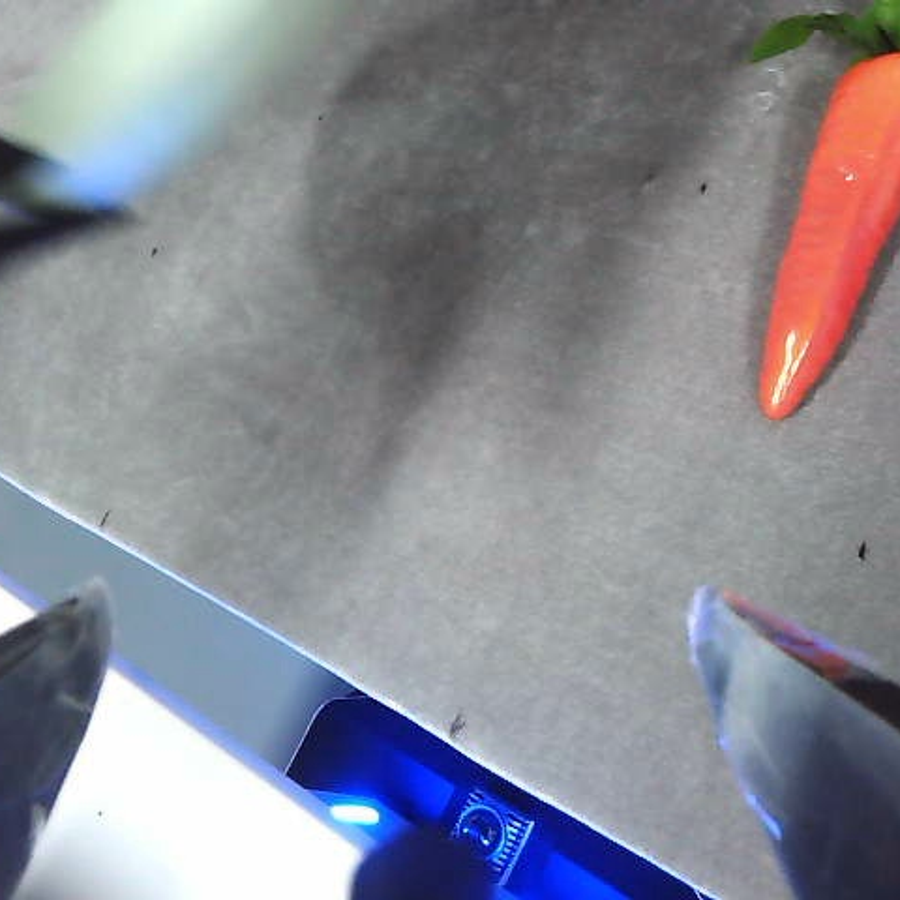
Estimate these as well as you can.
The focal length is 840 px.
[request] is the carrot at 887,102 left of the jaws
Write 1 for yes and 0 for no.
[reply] 0
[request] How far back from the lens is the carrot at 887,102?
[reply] about 0.304 m
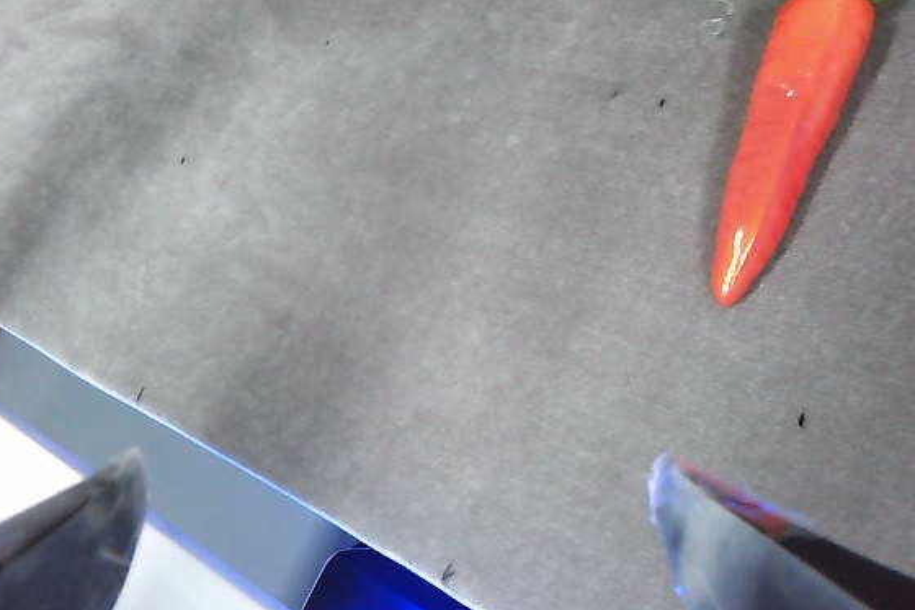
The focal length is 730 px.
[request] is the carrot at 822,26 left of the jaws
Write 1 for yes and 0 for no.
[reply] 0
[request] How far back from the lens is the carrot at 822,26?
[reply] about 0.303 m
